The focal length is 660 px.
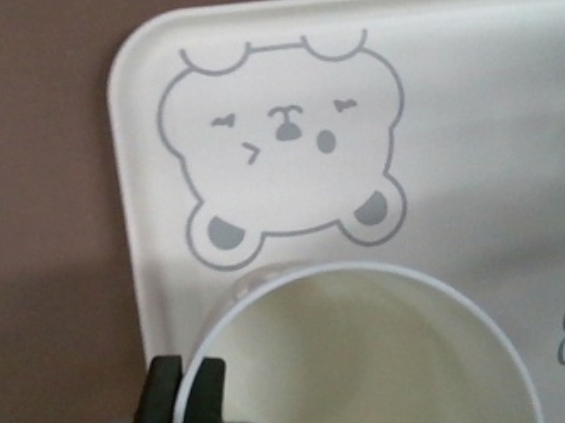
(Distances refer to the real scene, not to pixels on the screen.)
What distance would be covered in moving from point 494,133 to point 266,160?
10.2 centimetres

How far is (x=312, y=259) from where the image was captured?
0.276 m

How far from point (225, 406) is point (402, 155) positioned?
0.125m

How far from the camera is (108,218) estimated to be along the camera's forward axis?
0.256 metres

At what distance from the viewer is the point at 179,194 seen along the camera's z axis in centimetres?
26.0

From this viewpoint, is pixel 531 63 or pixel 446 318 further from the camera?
pixel 531 63

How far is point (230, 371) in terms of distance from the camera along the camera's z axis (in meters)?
0.258

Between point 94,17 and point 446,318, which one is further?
point 94,17

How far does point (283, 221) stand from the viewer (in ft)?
0.891

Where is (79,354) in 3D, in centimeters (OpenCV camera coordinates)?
(-8.0, 5.6, 25.7)

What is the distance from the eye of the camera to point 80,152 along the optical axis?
25.1cm

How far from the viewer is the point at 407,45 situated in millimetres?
280

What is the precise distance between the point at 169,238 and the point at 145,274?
0.055 ft

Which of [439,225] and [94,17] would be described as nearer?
[94,17]

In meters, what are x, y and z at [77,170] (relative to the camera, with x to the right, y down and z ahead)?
(-0.080, -0.016, 0.251)

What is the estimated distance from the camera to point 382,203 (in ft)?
0.925

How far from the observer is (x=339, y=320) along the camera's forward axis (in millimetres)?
257

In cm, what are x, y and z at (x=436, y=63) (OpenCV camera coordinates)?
(6.5, -6.3, 28.4)

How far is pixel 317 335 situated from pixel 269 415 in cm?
3.5

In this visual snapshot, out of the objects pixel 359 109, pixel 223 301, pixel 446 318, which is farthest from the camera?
pixel 359 109

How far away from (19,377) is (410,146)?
0.604 feet

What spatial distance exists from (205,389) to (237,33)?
0.523 feet

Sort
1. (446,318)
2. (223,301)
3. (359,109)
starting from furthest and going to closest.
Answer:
(359,109)
(223,301)
(446,318)
